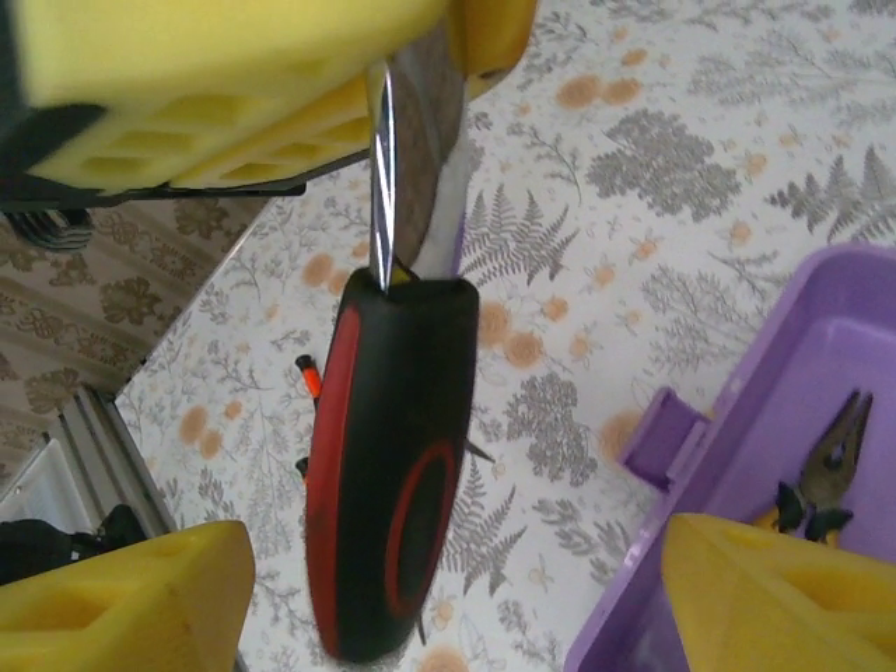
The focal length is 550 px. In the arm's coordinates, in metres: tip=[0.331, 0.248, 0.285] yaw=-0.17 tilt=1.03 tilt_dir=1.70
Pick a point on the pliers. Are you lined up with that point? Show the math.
Pliers: at (829, 468)
Spot straight below the gripper: (459, 543)
Gap right in the image: about 0.097 m
Gap up in the image: about 0.062 m
Image right, in the arm's axes = (cos(yaw), sin(yaw)) = (cos(-0.17), sin(-0.17)) = (0.986, -0.169)
Image up, in the arm's axes = (-sin(yaw), cos(yaw)) = (0.169, 0.986)
Move = gap right * image right + gap up * image up = 0.097 * (0.986, -0.169) + 0.062 * (0.169, 0.986) = (0.106, 0.045) m
Goal = tip + move = (0.331, 0.248) + (0.106, 0.045) = (0.437, 0.293) m
Length of the move = sqrt(0.106^2 + 0.045^2) = 0.115 m
Lined up (within 0.02 m)? 0.115 >= 0.02, so no
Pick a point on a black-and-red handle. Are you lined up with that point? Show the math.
Black-and-red handle: at (394, 412)
Spot straight below the gripper: (459, 543)
Gap right in the image: about 0.012 m, ignoring height (the point only appears left of the landing spot because of the viewpoint)
Gap up in the image: about 0.007 m
Image right, in the arm's axes = (cos(yaw), sin(yaw)) = (cos(-0.17), sin(-0.17)) = (0.986, -0.169)
Image up, in the arm's axes = (-sin(yaw), cos(yaw)) = (0.169, 0.986)
Move = gap right * image right + gap up * image up = 0.012 * (0.986, -0.169) + 0.007 * (0.169, 0.986) = (0.013, 0.005) m
Goal = tip + move = (0.331, 0.248) + (0.013, 0.005) = (0.344, 0.253) m
Length of the move = sqrt(0.013^2 + 0.005^2) = 0.014 m
Lined up (within 0.02 m)? 0.014 < 0.02, so yes
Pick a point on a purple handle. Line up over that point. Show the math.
Purple handle: at (669, 427)
Spot straight below the gripper: (459, 543)
Gap right in the image: about 0.026 m
Gap up in the image: about 0.081 m
Image right, in the arm's axes = (cos(yaw), sin(yaw)) = (cos(-0.17), sin(-0.17)) = (0.986, -0.169)
Image up, in the arm's axes = (-sin(yaw), cos(yaw)) = (0.169, 0.986)
Move = gap right * image right + gap up * image up = 0.026 * (0.986, -0.169) + 0.081 * (0.169, 0.986) = (0.039, 0.075) m
Goal = tip + move = (0.331, 0.248) + (0.039, 0.075) = (0.370, 0.323) m
Length of the move = sqrt(0.039^2 + 0.075^2) = 0.085 m
Lined up before the move (within 0.02 m)? 0.085 >= 0.02, so no
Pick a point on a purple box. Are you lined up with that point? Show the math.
Purple box: at (826, 343)
Spot straight below the gripper: (459, 543)
Gap right in the image: about 0.119 m
Gap up in the image: about 0.135 m
Image right, in the arm's axes = (cos(yaw), sin(yaw)) = (cos(-0.17), sin(-0.17)) = (0.986, -0.169)
Image up, in the arm's axes = (-sin(yaw), cos(yaw)) = (0.169, 0.986)
Move = gap right * image right + gap up * image up = 0.119 * (0.986, -0.169) + 0.135 * (0.169, 0.986) = (0.140, 0.113) m
Goal = tip + move = (0.331, 0.248) + (0.140, 0.113) = (0.471, 0.361) m
Length of the move = sqrt(0.140^2 + 0.113^2) = 0.180 m
Lined up (within 0.02 m)? 0.180 >= 0.02, so no
